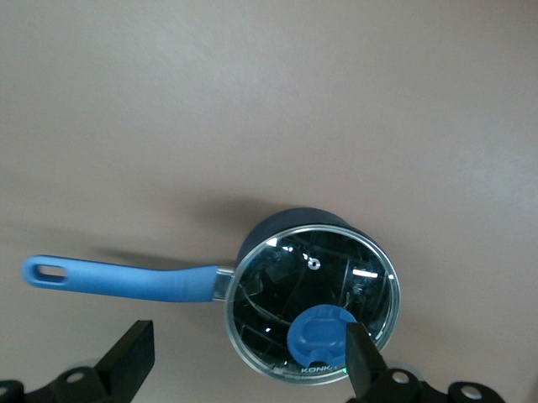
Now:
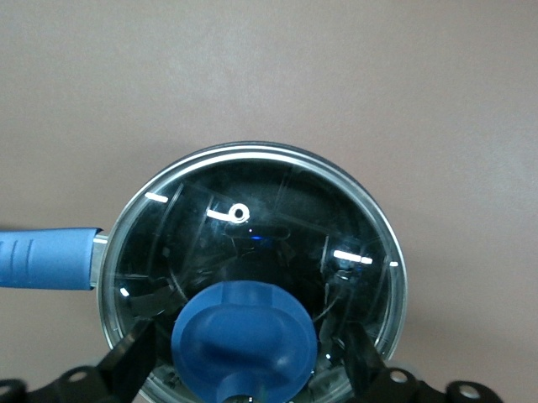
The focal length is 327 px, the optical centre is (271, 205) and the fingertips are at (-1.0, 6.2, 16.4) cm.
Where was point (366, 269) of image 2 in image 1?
[374, 281]
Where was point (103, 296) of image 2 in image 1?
[228, 308]
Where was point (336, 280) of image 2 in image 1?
[355, 290]
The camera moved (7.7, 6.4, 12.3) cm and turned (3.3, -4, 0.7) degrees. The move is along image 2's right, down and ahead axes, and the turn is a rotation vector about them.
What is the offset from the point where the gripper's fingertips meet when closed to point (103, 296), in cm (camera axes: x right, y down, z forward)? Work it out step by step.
In image 1: (228, 308)
Lens distortion: small
Corrected for the turn = (228, 308) rotated by (-3.3, 4, -0.7) degrees = (252, 329)
Shift in x = 252 - 103 = 149 px
Pixels from centre = 252 - 271 = -19 px
Depth = (focal length * move right - pixels from centre * move ahead) / shift = (327 * 7.7 - (-19) * 12.3) / 149 = (2517.9 - (-233.7)) / 149 = 2751.6 / 149 = 18.5 cm
Right of the camera = (x - centre x) * depth / focal length = (103 - 271) * 18.5 / 327 = -9.5 cm
Down from the camera = (y - centre y) * depth / focal length = (296 - 205) * 18.5 / 327 = 5.1 cm
From the fingertips = (right, down, depth) - fingertips = (-9.5, 5.1, 18.5) - (-1.0, 6.2, 16.4) = (-8.5, -1.1, 2.1) cm
Between the fingers? no
